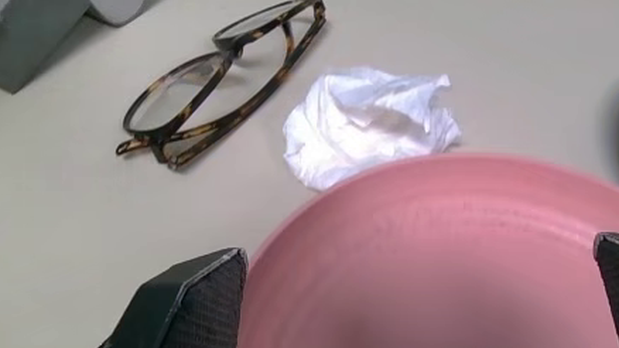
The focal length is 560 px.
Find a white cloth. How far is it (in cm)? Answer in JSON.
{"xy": [365, 118], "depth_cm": 24.3}
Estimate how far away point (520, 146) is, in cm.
26.8
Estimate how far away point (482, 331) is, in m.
0.201
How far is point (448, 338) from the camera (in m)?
0.197
